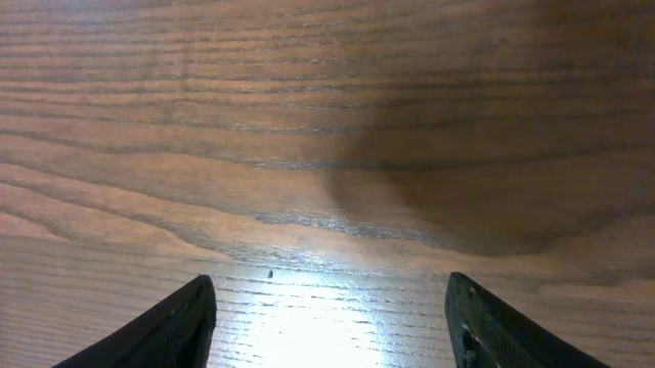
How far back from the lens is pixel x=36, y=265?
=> 7 in
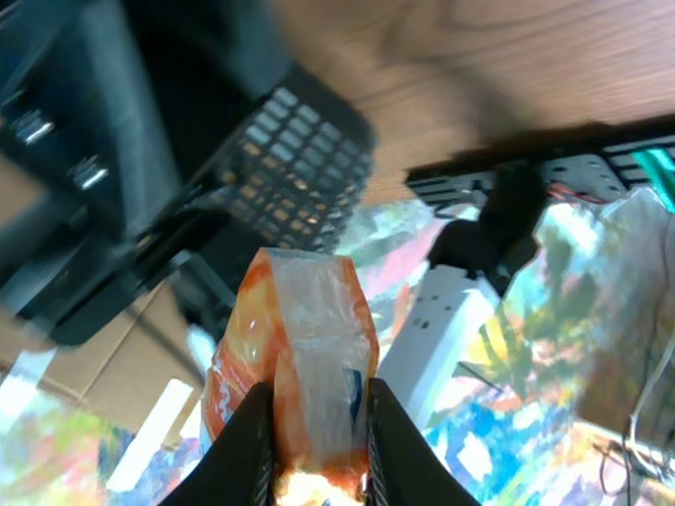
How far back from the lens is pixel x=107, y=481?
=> 33 in
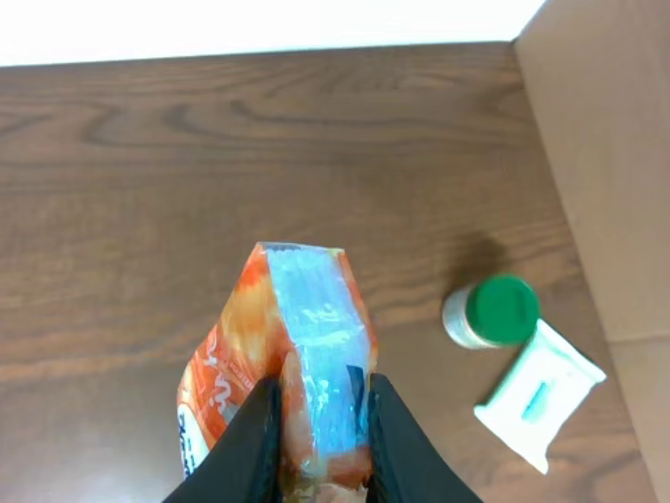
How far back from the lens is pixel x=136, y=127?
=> 20 in
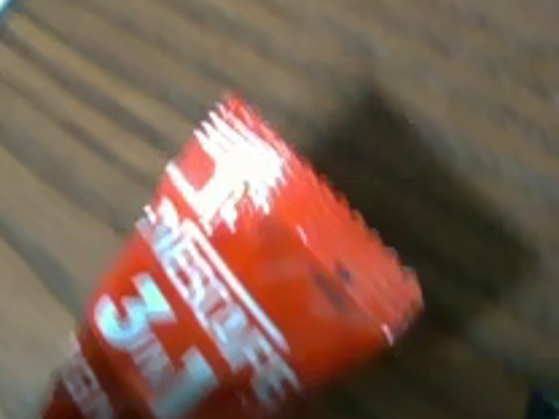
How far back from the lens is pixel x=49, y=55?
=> 6 in
